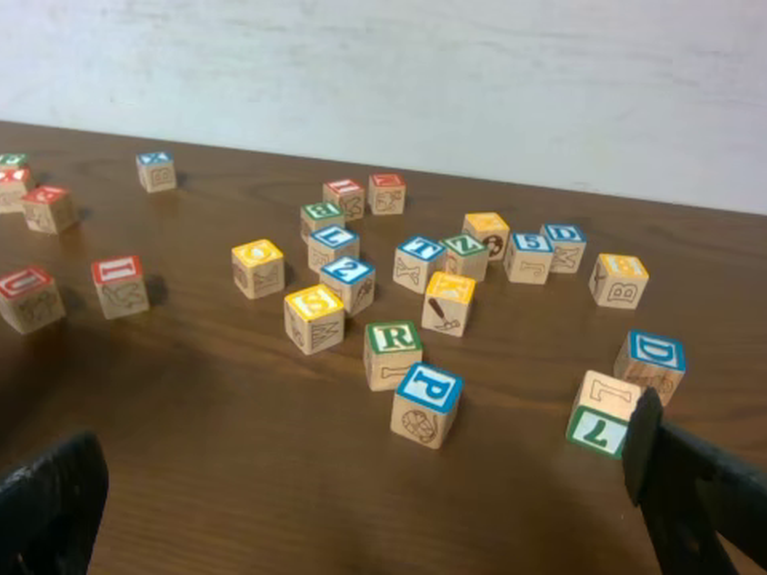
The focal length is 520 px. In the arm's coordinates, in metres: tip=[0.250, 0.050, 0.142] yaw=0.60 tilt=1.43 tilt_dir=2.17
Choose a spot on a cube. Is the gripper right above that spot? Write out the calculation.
Cube: pixel (427, 392)
Where the gripper would land: below the image
Offset right in the image: about 0.039 m
Offset up in the image: about 0.143 m
Image right, in the arm's axes = (cos(yaw), sin(yaw)) = (cos(0.60), sin(0.60)) = (0.825, 0.565)
Image up, in the arm's axes = (-sin(yaw), cos(yaw)) = (-0.565, 0.825)
Move = offset right * image right + offset up * image up = 0.039 * (0.825, 0.565) + 0.143 * (-0.565, 0.825) = (-0.049, 0.140) m
Target = tip + move = (0.250, 0.050) + (-0.049, 0.140) = (0.201, 0.190) m
Length of the move = sqrt((-0.049)^2 + 0.140^2) = 0.148 m
Lined up (within 0.02 m)? 0.148 >= 0.02, so no
